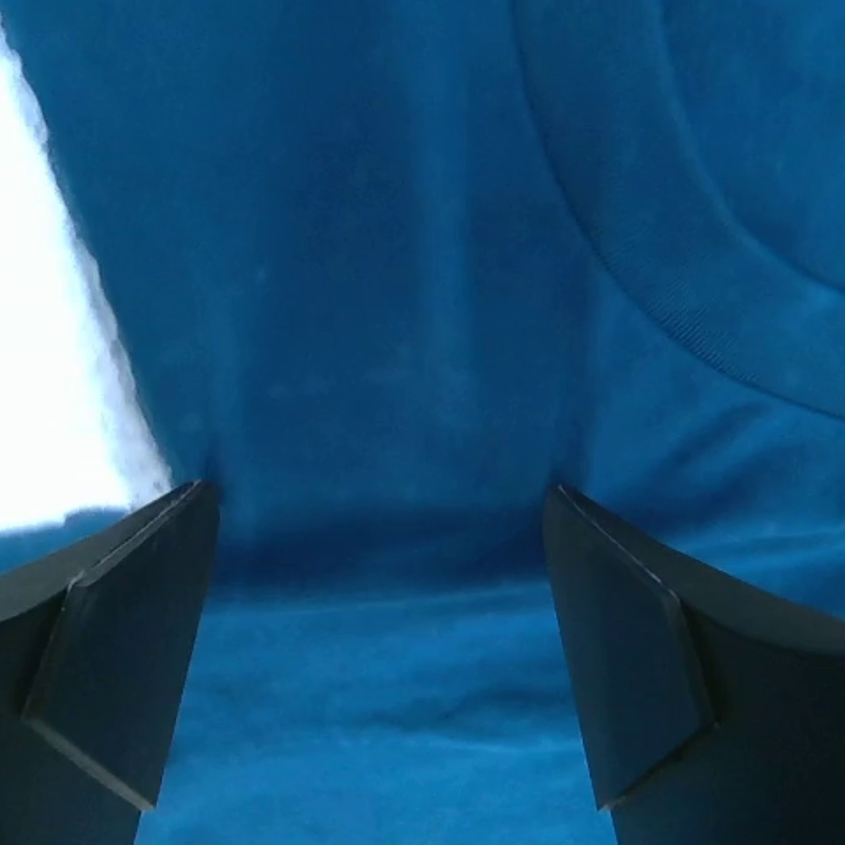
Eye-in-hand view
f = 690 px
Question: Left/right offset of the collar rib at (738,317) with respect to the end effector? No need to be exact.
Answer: 7 centimeters to the right

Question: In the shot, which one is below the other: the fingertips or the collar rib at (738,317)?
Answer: the fingertips

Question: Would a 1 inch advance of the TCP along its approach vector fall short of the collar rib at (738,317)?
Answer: no

